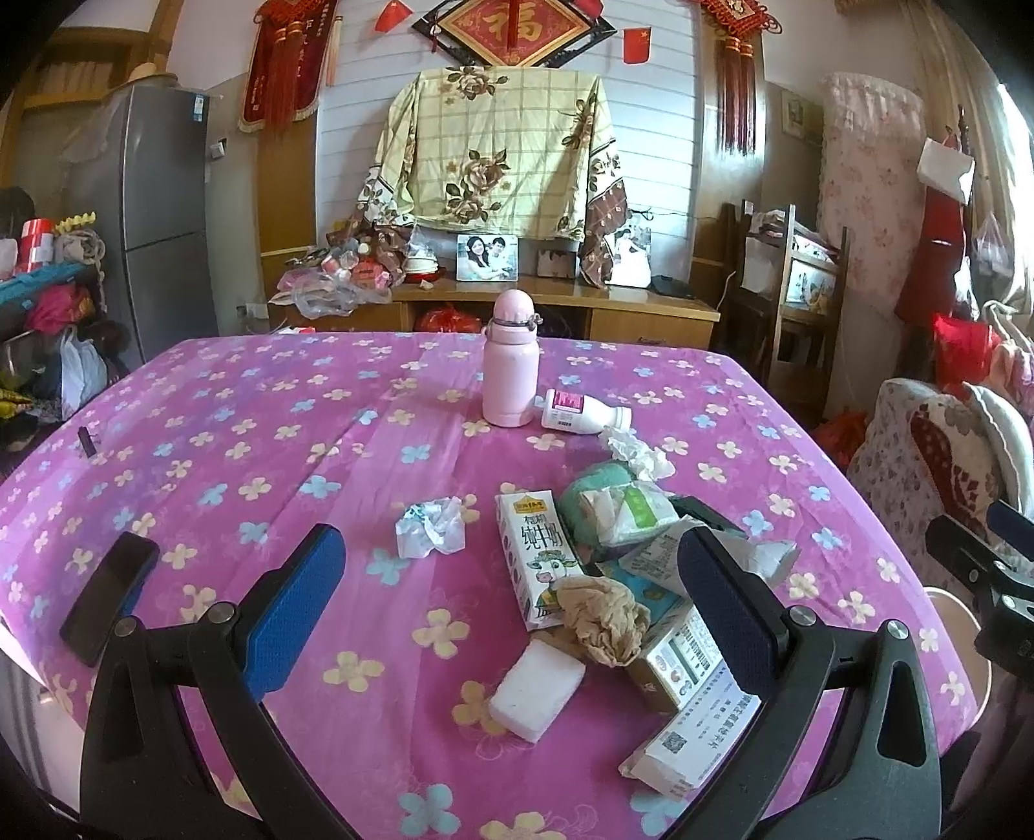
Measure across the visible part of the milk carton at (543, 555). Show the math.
True size ≈ 5.0 cm
Edges: (507, 566), (571, 548)
Size in pixels = √((571 − 507)² + (566 − 548)²) = 66 px
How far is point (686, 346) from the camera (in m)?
1.488
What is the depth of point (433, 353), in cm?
72.4
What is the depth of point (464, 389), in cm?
59.6
